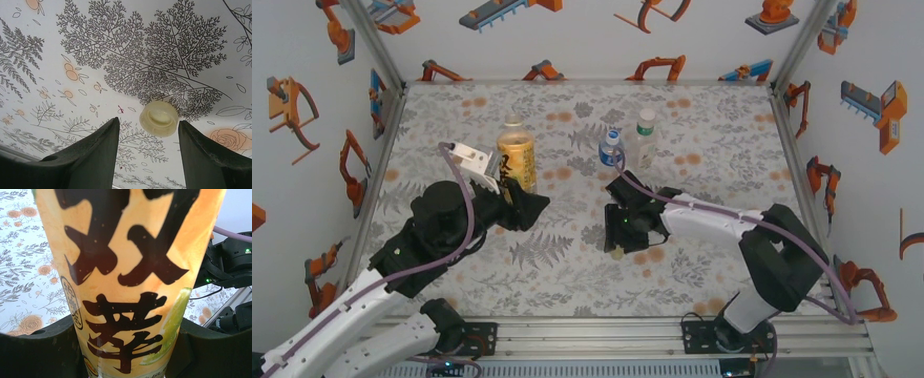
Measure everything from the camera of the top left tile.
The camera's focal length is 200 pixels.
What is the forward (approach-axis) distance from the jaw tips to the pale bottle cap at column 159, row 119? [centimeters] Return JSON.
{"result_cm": 0.8}
